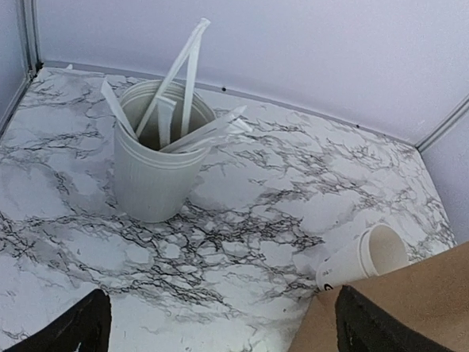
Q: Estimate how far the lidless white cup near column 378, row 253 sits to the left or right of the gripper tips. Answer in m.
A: 0.223 metres right
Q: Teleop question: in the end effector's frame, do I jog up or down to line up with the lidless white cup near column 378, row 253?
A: down
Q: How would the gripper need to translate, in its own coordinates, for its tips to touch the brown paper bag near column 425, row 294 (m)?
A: 0.180 metres right / 0.086 metres down / 0.045 metres forward
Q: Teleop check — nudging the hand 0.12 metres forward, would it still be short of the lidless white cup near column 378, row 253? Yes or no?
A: yes
